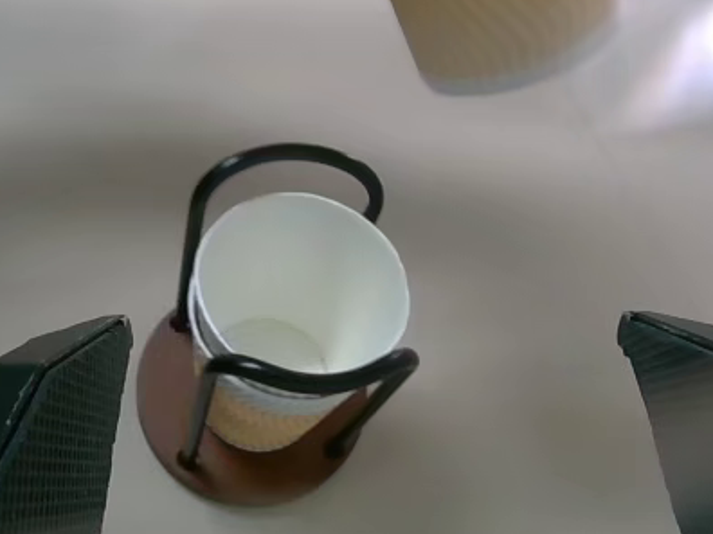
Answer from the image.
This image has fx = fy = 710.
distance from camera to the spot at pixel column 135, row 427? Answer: 29.9 cm.
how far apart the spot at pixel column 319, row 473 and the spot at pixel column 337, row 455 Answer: 1.1 cm.
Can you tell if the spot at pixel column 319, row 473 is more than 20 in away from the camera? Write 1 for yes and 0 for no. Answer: 0
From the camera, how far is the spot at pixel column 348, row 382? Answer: 20.5 cm.
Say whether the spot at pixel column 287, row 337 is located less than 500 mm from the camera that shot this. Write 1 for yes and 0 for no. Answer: 1
